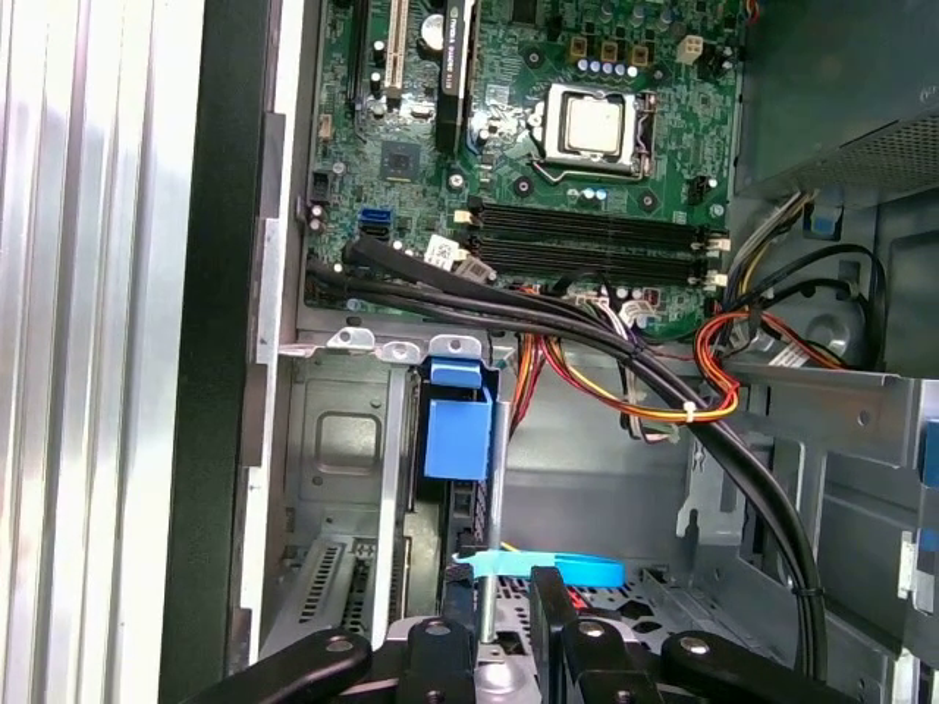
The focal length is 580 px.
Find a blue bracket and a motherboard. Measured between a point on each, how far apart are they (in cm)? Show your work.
Blue bracket: pixel (458, 424), depth: about 19.4 cm
Motherboard: pixel (523, 143), depth: about 33.6 cm
Gap across the image: about 15.1 cm
Depth gap = 33.6 - 19.4 = 14.2 cm
Total distance = sqrt(gap across the image^2 + depth gap^2) = sqrt(15.1^2 + 14.2^2) = 20.7 cm
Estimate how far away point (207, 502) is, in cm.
17.0
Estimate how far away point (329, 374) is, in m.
0.341
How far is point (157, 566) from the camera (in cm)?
33.9
